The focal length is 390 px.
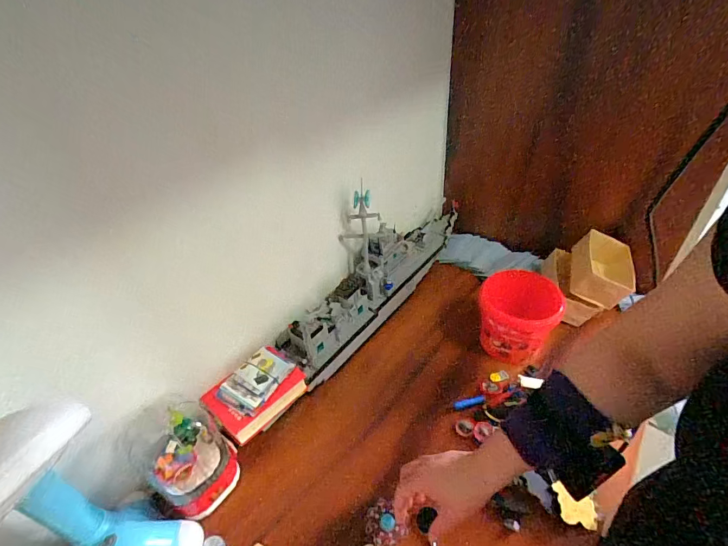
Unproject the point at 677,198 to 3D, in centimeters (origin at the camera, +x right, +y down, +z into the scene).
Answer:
(55.0, -13.0, 68.0)

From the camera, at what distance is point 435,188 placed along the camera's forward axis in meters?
0.87

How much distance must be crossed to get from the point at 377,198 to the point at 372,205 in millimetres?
24

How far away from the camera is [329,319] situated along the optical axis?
0.67m

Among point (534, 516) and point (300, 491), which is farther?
point (300, 491)

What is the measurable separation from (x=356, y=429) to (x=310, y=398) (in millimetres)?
91

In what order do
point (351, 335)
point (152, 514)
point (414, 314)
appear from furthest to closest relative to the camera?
point (414, 314), point (351, 335), point (152, 514)

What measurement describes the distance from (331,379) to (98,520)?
1.160ft

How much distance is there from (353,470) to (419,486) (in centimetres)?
14.4

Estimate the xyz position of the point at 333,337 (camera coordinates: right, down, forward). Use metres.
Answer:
(-0.054, 0.114, 0.681)

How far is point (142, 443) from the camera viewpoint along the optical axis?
0.51 metres

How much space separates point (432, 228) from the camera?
34.90 inches

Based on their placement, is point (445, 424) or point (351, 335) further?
point (351, 335)

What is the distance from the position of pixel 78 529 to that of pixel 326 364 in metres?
0.37

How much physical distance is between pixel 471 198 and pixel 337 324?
0.47m

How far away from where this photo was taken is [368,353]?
0.72 metres

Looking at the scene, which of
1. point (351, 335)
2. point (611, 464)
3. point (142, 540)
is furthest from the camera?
point (351, 335)

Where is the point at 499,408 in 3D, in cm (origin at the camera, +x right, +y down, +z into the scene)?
(21.5, 21.5, 61.2)

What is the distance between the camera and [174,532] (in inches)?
19.75

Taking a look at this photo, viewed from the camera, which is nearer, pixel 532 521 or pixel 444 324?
pixel 532 521

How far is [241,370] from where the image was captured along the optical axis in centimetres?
59.9

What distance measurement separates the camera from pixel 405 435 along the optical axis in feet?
2.00

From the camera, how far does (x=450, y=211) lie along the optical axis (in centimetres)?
93.3
